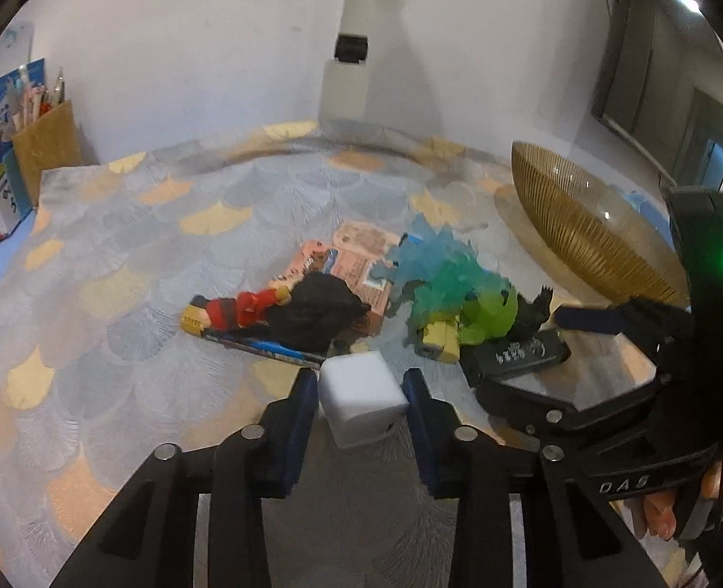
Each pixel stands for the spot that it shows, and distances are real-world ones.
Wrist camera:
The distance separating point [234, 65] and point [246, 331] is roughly 0.319 m.
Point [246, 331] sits 0.133 m from the camera.
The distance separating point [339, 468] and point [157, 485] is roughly 0.078 m.
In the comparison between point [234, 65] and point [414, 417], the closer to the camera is point [414, 417].
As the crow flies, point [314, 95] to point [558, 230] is 0.303 m.
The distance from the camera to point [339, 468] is 0.109 m.
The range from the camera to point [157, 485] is 0.047 m.
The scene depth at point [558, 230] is 0.194 m.
